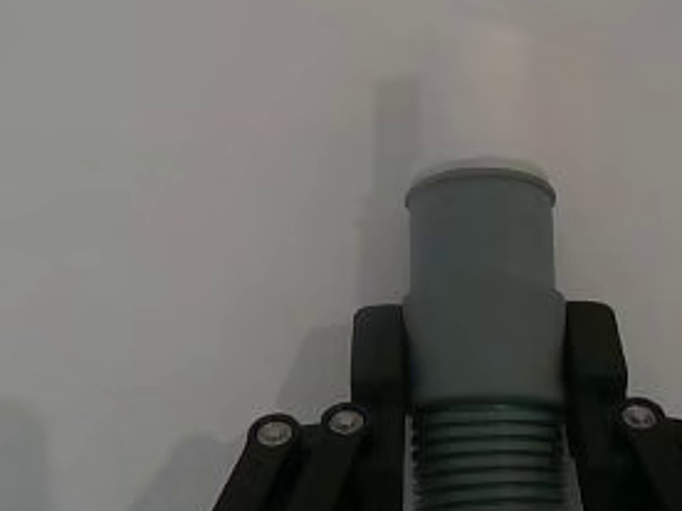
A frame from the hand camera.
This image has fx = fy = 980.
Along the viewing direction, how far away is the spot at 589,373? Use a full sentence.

The distance from the camera to the spot at 589,373 is 157 mm.

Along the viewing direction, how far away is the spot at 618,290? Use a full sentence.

The distance from the camera to the spot at 618,290 is 194 mm.

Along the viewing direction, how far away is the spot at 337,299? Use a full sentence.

The distance from the camera to the spot at 337,299 is 196 mm.

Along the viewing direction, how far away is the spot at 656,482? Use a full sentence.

The distance from the camera to the spot at 656,482 is 141 mm.

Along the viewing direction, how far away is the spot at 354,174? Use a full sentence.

The distance from the camera to the spot at 354,174 is 206 mm.

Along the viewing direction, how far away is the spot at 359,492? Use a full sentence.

The distance from the camera to the spot at 359,492 is 153 mm.

